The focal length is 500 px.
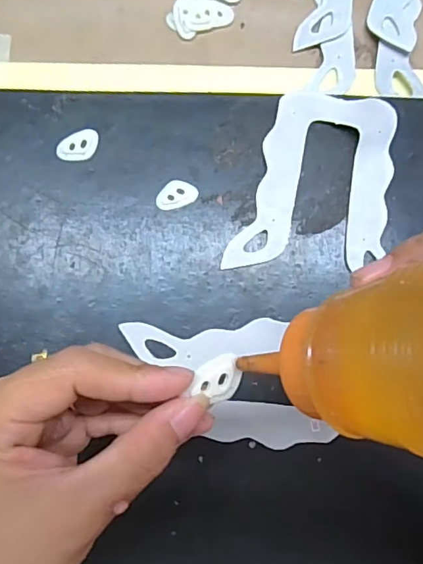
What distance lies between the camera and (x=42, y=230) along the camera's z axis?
0.306m

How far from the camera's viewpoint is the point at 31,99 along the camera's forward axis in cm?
31.5

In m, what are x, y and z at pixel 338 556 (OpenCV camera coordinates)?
(0.076, 0.165, 0.298)

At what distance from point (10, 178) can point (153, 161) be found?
0.286 feet

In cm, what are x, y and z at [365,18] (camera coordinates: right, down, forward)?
(10.8, -18.5, 35.8)

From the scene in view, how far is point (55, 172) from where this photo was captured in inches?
12.23

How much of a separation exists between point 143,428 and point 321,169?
0.213 m

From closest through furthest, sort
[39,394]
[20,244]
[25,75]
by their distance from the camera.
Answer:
1. [39,394]
2. [20,244]
3. [25,75]

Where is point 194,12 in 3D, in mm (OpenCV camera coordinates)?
(-12, -183, 348)

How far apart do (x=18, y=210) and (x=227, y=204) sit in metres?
0.127

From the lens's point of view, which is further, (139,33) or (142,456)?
(139,33)

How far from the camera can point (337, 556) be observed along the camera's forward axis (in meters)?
0.298

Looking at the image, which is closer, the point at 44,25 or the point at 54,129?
the point at 54,129

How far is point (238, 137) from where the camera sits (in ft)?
1.055

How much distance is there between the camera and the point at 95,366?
0.549 feet

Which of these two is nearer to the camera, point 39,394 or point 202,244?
point 39,394

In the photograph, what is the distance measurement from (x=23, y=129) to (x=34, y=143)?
11mm

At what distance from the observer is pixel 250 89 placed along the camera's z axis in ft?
1.078

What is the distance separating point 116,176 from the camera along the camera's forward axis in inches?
12.35

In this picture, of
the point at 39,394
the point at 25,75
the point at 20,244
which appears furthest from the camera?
the point at 25,75

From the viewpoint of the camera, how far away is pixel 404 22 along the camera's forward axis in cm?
35.4

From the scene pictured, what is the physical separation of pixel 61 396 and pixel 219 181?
191 mm

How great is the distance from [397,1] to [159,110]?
0.190 m
